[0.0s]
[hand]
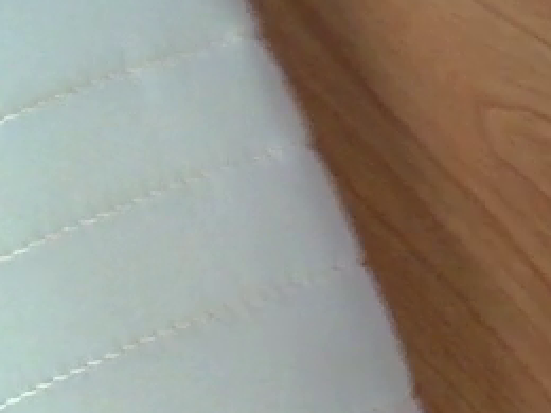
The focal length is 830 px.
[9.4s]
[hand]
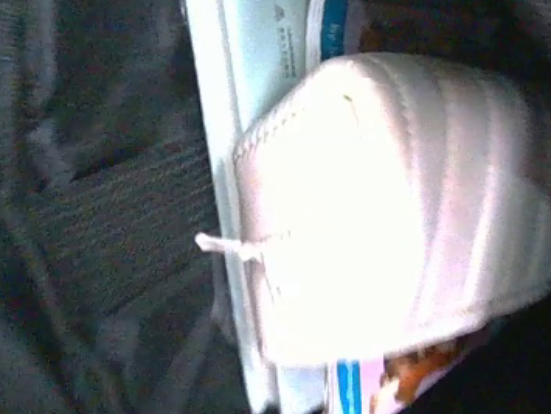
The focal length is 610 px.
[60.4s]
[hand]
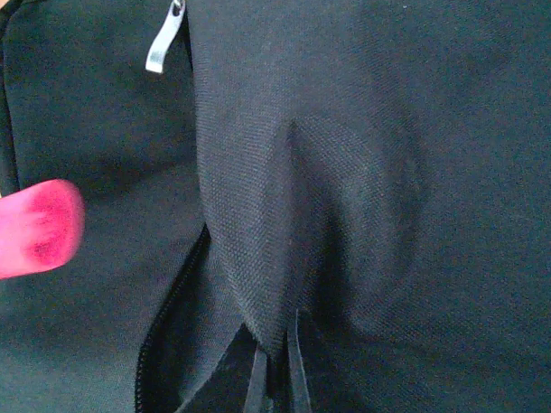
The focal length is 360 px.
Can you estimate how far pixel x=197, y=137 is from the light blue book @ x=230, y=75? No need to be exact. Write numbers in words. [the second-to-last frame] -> Two centimetres
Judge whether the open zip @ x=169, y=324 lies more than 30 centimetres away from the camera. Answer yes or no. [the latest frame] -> No
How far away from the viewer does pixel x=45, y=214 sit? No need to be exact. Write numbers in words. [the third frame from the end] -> Fifteen centimetres
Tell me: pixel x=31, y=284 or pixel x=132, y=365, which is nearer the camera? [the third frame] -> Pixel x=132, y=365
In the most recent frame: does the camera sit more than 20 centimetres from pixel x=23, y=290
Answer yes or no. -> No
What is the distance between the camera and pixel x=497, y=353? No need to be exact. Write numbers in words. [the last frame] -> Eleven centimetres
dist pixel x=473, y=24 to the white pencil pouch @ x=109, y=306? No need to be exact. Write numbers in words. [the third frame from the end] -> Ten centimetres
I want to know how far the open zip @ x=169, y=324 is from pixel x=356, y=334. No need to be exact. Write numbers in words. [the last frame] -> Seven centimetres
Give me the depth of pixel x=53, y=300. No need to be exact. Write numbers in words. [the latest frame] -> Fifteen centimetres
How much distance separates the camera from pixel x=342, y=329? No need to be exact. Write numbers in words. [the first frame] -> Fifteen centimetres
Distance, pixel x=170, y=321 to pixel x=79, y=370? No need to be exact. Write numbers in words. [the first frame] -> Two centimetres
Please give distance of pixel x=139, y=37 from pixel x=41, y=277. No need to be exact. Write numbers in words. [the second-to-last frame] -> Seven centimetres
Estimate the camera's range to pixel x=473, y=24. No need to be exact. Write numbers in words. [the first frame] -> Nineteen centimetres
